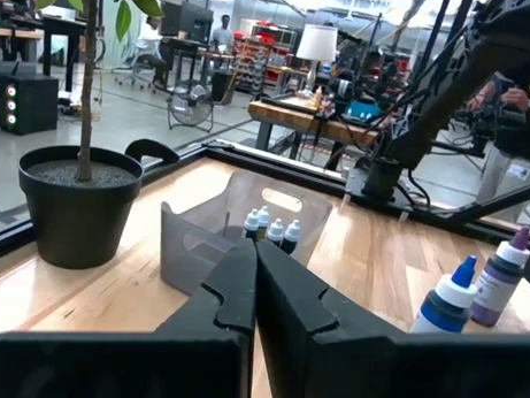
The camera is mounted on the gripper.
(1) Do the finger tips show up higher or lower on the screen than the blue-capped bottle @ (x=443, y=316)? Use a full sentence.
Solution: The finger tips are higher in the image.
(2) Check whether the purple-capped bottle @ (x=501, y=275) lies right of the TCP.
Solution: yes
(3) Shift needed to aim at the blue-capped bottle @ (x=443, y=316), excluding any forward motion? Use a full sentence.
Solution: In the wrist camera view, aligning the jaws with the blue-capped bottle @ (x=443, y=316) takes a move of 0.170m to the right and 0.144m down.
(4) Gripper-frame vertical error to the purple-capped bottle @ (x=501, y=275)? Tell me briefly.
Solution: Move 0.167m down.
